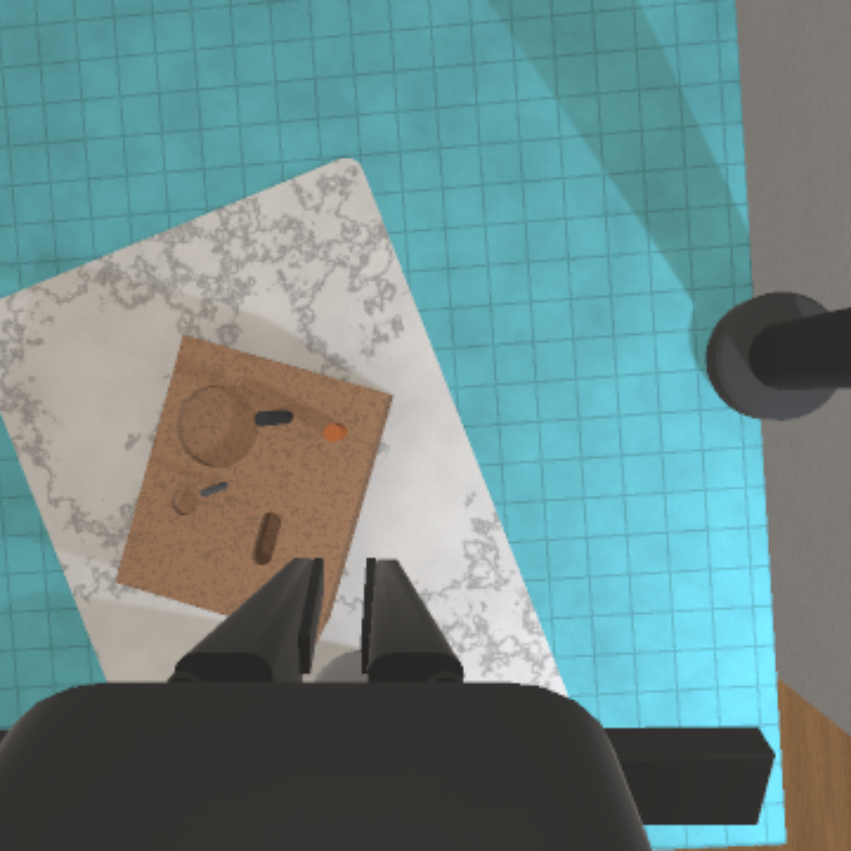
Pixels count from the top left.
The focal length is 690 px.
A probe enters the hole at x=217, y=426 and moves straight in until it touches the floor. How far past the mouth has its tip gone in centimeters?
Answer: 1.0
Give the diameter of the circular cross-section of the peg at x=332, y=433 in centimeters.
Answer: 1.1
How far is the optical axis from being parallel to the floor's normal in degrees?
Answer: 2
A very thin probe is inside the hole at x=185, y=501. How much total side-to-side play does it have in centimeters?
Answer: 1.8
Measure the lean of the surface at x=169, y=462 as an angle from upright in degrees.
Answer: 90
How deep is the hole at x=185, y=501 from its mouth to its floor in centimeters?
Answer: 0.6
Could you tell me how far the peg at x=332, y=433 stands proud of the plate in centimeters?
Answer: 2.9
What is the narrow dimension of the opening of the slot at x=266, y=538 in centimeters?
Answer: 1.4
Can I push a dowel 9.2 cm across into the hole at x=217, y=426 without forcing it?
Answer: no
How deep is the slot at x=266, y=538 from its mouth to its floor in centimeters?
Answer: 2.6
